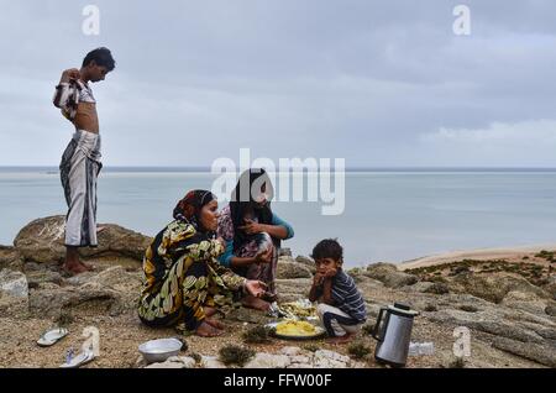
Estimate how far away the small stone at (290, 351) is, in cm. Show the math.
Edge pixels: (279, 351), (302, 350)
Physical size: about 20.5 cm
Apparent size = sqrt((302 - 279)^2 + (351 - 350)^2) = 23 px
Focal length: about 590 px
Distance from the camera = focal length * physical size / apparent size = 590 * 20.5 / 23 = 525.9 cm
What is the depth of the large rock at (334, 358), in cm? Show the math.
Edge pixels: (312, 359), (350, 359)
Physical size: about 33.5 cm
Apparent size = 350 - 312 = 38 px
Distance from the camera = focal length * physical size / apparent size = 590 * 33.5 / 38 = 520.1 cm
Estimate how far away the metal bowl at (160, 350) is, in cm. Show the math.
Edge pixels: (139, 352), (183, 345)
Physical size: about 38.6 cm
Apparent size = sqrt((183 - 139)^2 + (352 - 345)^2) = 45 px
Distance from the camera = focal length * physical size / apparent size = 590 * 38.6 / 45 = 506.1 cm
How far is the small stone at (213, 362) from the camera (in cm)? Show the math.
Edge pixels: (200, 364), (225, 366)
Physical size: about 22.3 cm
Apparent size = sqrt((225 - 200)^2 + (366 - 364)^2) = 25 px
Distance from the camera = focal length * physical size / apparent size = 590 * 22.3 / 25 = 526.3 cm
